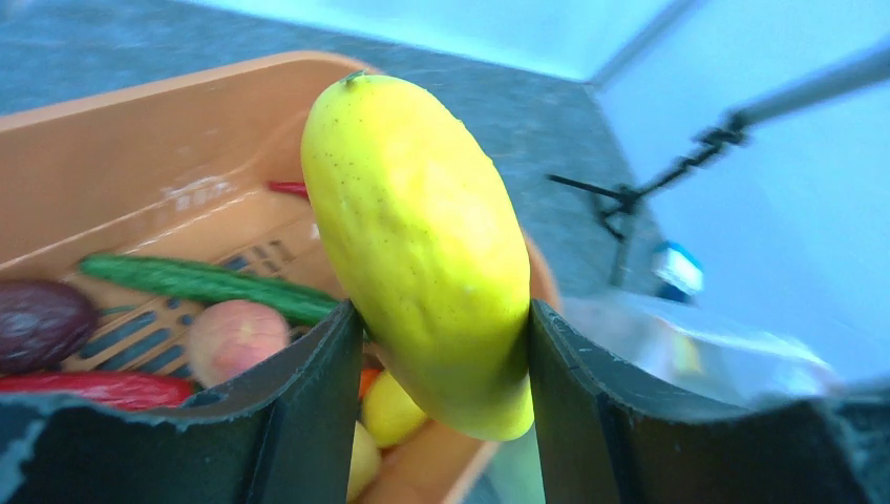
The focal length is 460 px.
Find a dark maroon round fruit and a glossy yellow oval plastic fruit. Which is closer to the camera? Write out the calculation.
Dark maroon round fruit: pixel (47, 312), depth ≈ 25.7 cm
Glossy yellow oval plastic fruit: pixel (416, 215), depth ≈ 10.2 cm
Compare the depths: 10.2 < 25.7
Closer: glossy yellow oval plastic fruit
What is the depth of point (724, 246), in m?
0.749
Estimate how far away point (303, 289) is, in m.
0.356
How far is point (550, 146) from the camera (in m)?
0.719
